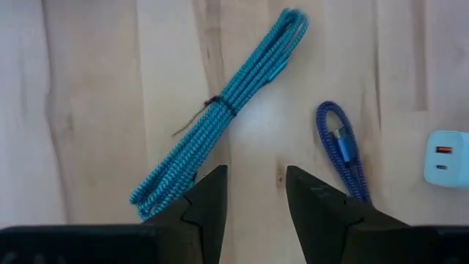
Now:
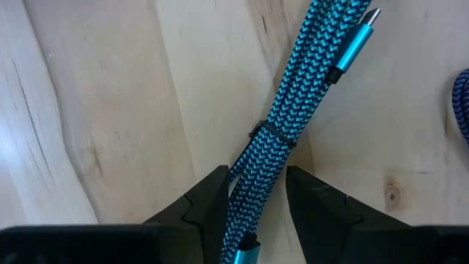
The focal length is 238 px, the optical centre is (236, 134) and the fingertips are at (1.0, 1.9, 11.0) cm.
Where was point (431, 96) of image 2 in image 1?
[306, 117]
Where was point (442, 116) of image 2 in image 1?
[312, 130]
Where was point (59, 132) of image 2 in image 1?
[45, 98]
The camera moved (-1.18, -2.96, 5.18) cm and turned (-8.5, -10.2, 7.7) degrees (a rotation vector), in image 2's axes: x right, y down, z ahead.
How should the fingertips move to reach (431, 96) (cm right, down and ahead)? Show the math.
In image 1: (306, 117)
Lens distortion: small
With the camera's turn undone = (306, 117) rotated by (8.5, 10.2, -7.7) degrees = (352, 65)
Shift in x = 352 - 431 = -79 px
Pixels from centre = 352 - 236 = 116 px
Depth = (focal length * move right - pixels from centre * move ahead) / shift = (238 * (-1.18) - 116 * 5.18) / (-79) = (-280.84 - 600.88) / (-79) = -881.72 / (-79) = 11.2 cm
Right of the camera = (x - centre x) * depth / focal length = (431 - 236) * 11.2 / 238 = 9.2 cm
Down from the camera = (y - centre y) * depth / focal length = (96 - 134) * 11.2 / 238 = -1.8 cm
From the fingertips = (right, down, depth) - fingertips = (9.2, -1.8, 11.2) - (1.0, 1.9, 11.0) = (8.2, -3.7, 0.2) cm
Would closing now pinch that exact spot? no
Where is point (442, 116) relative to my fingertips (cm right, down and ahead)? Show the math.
In image 1: (312, 130)
Lens distortion: small
With the camera's turn undone = (312, 130) rotated by (8.5, 10.2, -7.7) degrees = (360, 78)
Shift in x = 360 - 442 = -82 px
Pixels from centre = 360 - 236 = 124 px
Depth = (focal length * move right - pixels from centre * move ahead) / shift = (238 * (-1.18) - 124 * 5.18) / (-82) = (-280.84 - 642.32) / (-82) = -923.16 / (-82) = 11.3 cm
Right of the camera = (x - centre x) * depth / focal length = (442 - 236) * 11.3 / 238 = 9.8 cm
Down from the camera = (y - centre y) * depth / focal length = (116 - 134) * 11.3 / 238 = -0.9 cm
From the fingertips = (right, down, depth) - fingertips = (9.8, -0.9, 11.3) - (1.0, 1.9, 11.0) = (8.8, -2.8, 0.3) cm
Would closing now pinch that exact spot? no
